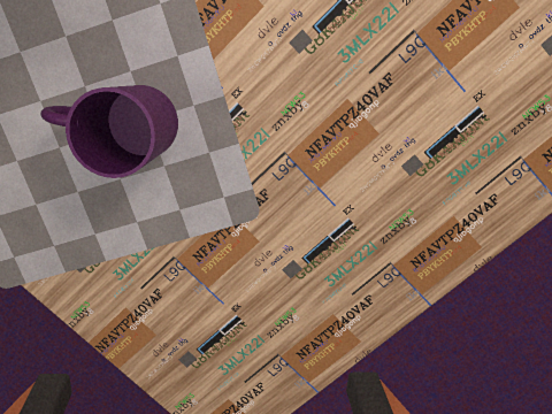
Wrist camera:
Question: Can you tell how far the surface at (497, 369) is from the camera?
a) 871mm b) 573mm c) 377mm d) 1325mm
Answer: d)

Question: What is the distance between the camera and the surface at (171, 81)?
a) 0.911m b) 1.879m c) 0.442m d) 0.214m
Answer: c)

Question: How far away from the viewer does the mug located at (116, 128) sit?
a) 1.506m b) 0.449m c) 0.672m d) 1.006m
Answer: b)

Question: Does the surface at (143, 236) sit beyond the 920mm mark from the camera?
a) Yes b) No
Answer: b)

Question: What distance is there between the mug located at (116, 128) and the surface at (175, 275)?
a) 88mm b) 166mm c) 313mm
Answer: b)

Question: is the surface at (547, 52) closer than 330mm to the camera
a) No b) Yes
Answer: a)

